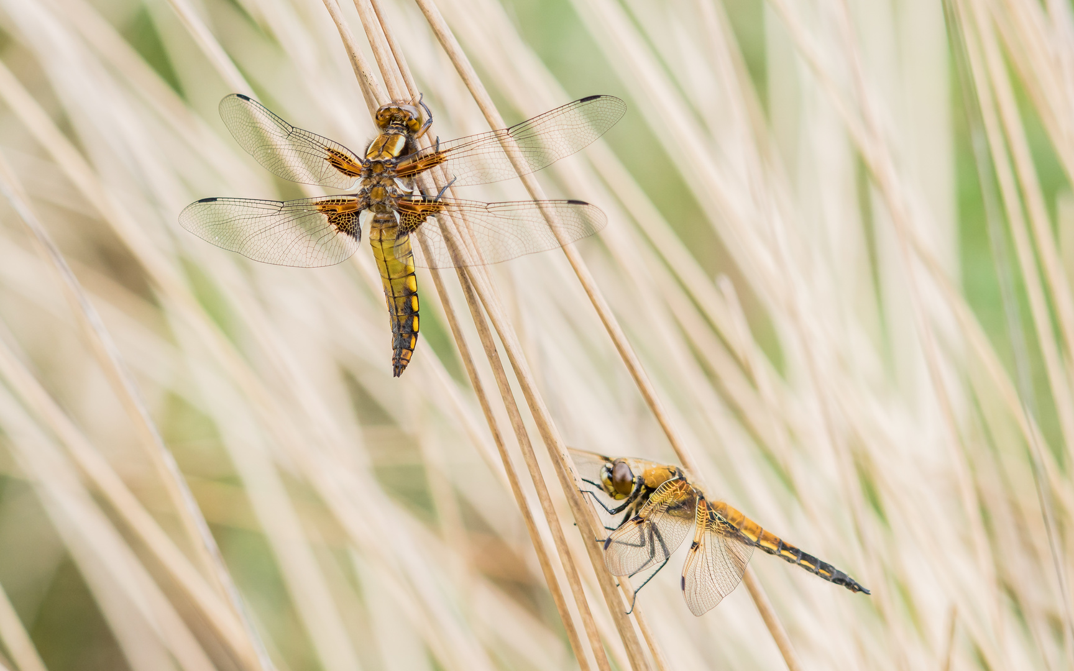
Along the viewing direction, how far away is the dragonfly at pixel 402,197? 12.0 cm.
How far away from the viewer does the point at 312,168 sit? 13.7 cm.
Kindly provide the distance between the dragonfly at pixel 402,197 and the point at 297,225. 2.4 cm.
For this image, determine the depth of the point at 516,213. 12.3 cm.
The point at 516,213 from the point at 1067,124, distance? 9.5 cm.
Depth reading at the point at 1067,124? 13.0 cm.
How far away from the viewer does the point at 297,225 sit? 13.2 cm.
